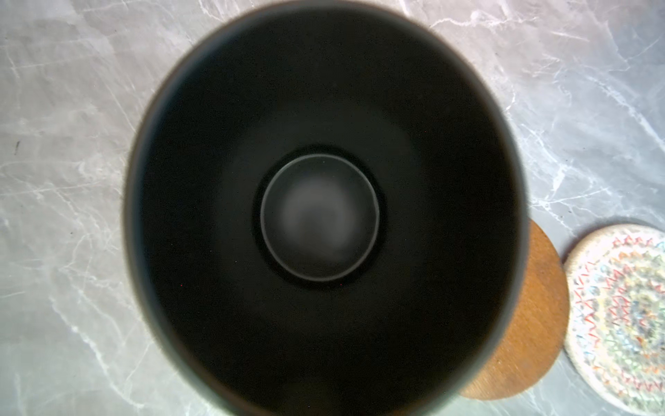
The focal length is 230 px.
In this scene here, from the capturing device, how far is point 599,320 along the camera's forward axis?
144 millimetres

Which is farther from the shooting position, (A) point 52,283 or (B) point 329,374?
(A) point 52,283

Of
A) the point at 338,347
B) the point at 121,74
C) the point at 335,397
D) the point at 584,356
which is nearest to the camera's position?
the point at 335,397

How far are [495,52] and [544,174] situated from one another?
0.294 feet

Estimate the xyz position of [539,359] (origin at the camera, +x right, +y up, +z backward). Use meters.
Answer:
(0.127, -0.086, -0.137)

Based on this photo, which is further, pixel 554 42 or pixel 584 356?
pixel 554 42

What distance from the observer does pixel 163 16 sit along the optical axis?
167 millimetres

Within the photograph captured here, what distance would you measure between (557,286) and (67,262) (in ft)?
0.991

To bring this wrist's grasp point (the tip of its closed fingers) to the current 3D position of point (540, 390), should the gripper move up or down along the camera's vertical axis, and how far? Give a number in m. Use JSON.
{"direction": "down", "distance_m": 0.057}

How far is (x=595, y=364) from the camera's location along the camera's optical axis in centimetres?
14.0

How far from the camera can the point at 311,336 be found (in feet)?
0.317

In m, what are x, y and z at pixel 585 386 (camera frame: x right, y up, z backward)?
(0.162, -0.106, -0.145)

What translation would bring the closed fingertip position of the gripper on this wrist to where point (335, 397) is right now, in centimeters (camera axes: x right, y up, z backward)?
(0.4, 0.2, 3.1)

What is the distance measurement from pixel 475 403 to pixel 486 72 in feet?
0.675

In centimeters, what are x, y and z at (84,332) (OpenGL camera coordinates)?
(-14.6, -7.3, -14.2)

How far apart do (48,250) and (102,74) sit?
0.373 feet

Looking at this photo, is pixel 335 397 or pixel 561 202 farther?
pixel 561 202

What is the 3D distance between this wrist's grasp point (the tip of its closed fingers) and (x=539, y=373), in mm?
140

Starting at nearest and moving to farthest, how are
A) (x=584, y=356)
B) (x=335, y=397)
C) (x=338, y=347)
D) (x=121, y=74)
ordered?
(x=335, y=397) → (x=338, y=347) → (x=584, y=356) → (x=121, y=74)

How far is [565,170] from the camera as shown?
0.531 feet

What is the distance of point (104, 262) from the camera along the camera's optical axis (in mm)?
146

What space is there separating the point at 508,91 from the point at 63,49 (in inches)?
12.41

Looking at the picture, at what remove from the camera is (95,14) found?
0.166m

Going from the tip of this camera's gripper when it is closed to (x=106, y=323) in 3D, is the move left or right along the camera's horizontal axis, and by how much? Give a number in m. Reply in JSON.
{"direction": "left", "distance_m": 0.132}

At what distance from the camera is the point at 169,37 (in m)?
0.165

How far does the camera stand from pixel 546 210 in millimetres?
158

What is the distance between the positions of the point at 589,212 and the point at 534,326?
0.086m
